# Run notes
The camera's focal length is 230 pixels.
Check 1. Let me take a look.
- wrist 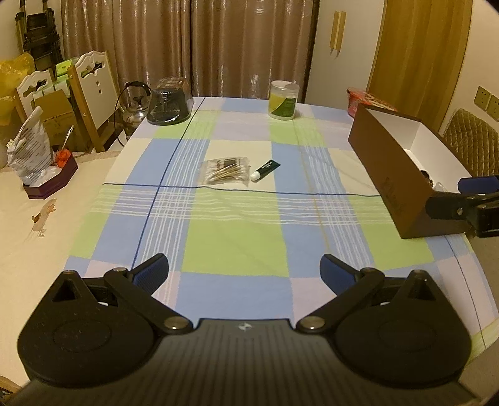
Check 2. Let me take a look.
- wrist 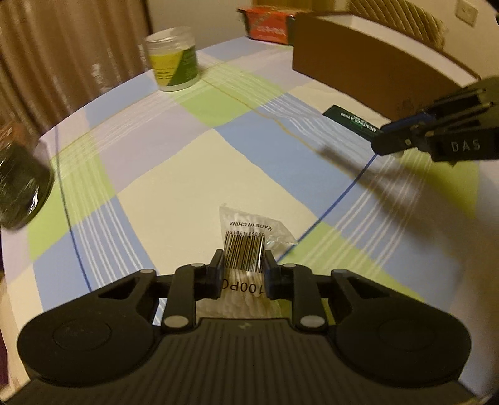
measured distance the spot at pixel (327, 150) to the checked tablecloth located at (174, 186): 181 millimetres.
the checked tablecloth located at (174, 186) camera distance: 240 millimetres.
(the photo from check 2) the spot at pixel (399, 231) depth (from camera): 198 millimetres.
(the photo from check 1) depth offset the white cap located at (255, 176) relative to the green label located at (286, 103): -168 millimetres.
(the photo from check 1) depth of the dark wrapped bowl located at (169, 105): 556 millimetres.
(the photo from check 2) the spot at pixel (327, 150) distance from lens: 264 millimetres.
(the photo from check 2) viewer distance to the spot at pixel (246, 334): 56 millimetres.
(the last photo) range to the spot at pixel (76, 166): 266 millimetres.
